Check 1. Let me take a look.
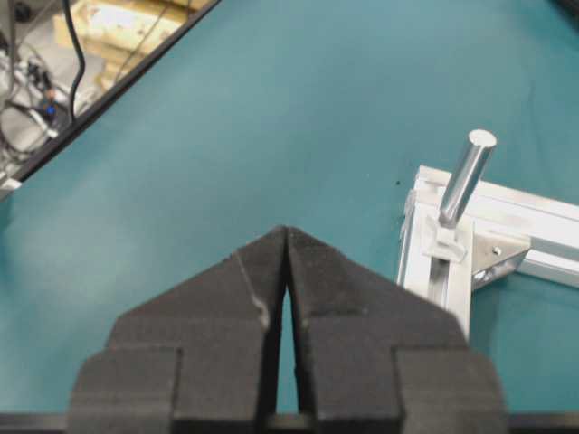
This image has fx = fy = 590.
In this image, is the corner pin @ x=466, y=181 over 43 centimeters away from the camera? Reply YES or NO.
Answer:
NO
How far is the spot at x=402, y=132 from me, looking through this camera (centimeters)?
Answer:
37.6
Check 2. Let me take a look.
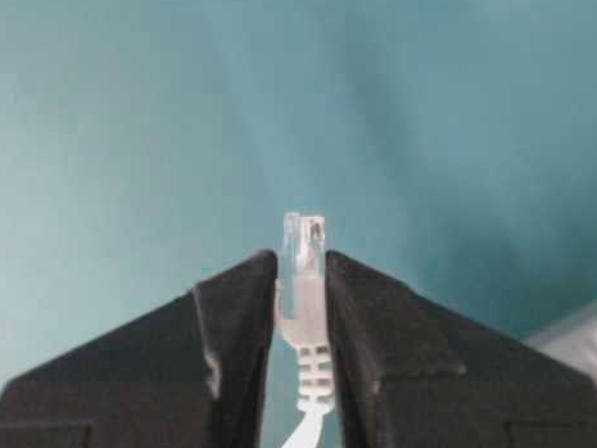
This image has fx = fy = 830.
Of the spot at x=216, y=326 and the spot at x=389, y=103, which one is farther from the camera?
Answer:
spot at x=389, y=103
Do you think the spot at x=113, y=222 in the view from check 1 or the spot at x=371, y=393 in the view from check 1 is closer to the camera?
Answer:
spot at x=371, y=393 in the view from check 1
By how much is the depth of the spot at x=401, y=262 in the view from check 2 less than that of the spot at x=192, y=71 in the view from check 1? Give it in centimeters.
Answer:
18.7
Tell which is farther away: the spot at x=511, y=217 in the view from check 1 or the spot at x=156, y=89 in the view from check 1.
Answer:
spot at x=156, y=89 in the view from check 1
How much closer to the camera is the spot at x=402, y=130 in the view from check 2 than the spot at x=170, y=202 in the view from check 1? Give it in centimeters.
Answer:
10.9
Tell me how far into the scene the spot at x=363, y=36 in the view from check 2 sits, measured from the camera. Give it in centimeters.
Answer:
20.3
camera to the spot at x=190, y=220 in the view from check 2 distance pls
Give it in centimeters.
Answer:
21.5
